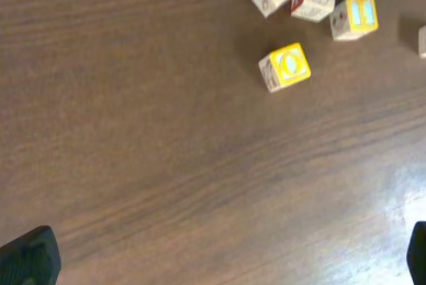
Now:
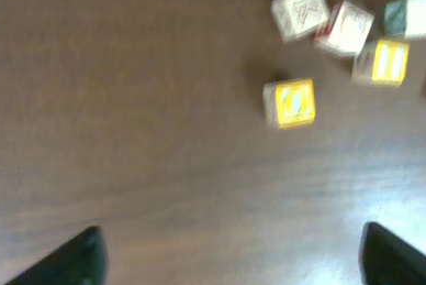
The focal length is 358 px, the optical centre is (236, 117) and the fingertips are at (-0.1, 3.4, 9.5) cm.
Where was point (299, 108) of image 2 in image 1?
[295, 70]
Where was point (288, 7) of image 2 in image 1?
out of view
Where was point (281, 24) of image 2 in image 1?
[259, 5]
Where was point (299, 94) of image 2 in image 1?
[291, 56]
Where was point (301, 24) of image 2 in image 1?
out of view
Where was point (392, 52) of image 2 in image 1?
[361, 5]
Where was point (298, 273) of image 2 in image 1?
[337, 233]
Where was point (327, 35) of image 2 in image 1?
[301, 2]
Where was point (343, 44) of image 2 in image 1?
[316, 7]
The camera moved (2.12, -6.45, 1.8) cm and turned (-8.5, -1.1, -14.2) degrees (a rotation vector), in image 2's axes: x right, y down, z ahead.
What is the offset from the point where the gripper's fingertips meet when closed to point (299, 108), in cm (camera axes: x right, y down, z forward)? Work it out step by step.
Same point in image 1: (295, 70)
Lens distortion: small
Corrected for the turn = (295, 70) rotated by (8.5, 1.1, 14.2) degrees = (321, 32)
Parallax in y = 32 - 108 = -76 px
Pixels from centre = 32 - 117 = -85 px
Depth = (focal length * move down - pixels from centre * move ahead) / parallax = (358 * (-6.45) - (-85) * 1.8) / (-76) = (-2309.1 - (-153)) / (-76) = -2156.1 / (-76) = 28.4 cm
Right of the camera = (x - centre x) * depth / focal length = (299 - 236) * 28.4 / 358 = 5.0 cm
Down from the camera = (y - centre y) * depth / focal length = (108 - 117) * 28.4 / 358 = -0.7 cm
From the fingertips = (right, down, depth) - fingertips = (5.0, -0.7, 28.4) - (-0.1, 3.4, 9.5) = (5.1, -4.1, 18.9) cm
Between the fingers? no
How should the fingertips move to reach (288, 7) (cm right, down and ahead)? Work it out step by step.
Same point in image 1: out of view, so can't triangulate
Depth by eye: about 26.6 cm
Right of the camera = (x - centre x) * depth / focal length = (288 - 236) * 26.6 / 358 = 3.9 cm
Down from the camera = (y - centre y) * depth / focal length = (7 - 117) * 26.6 / 358 = -8.2 cm
From the fingertips = (right, down, depth) - fingertips = (3.9, -8.2, 26.6) - (-0.1, 3.4, 9.5) = (4.0, -11.6, 17.1) cm
Between the fingers? no
